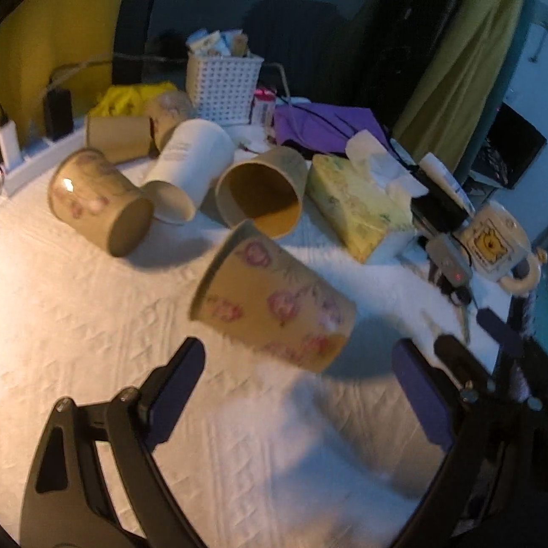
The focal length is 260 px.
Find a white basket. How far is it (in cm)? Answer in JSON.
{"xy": [224, 87], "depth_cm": 29.2}
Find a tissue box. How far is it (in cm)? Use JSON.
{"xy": [357, 202], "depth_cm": 23.4}
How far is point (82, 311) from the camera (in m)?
0.142
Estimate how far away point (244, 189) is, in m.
0.233
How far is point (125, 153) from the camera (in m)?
0.224
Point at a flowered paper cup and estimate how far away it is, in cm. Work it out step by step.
Pixel: (273, 304)
Edge pixels: (210, 264), (345, 342)
Size in the image = √((345 − 210)² + (342 − 264)²) = 156 px
Actual size ≈ 8.3 cm
Depth = focal length × actual size ÷ size in the image = 260 × 8.3 ÷ 156 = 13.8 cm
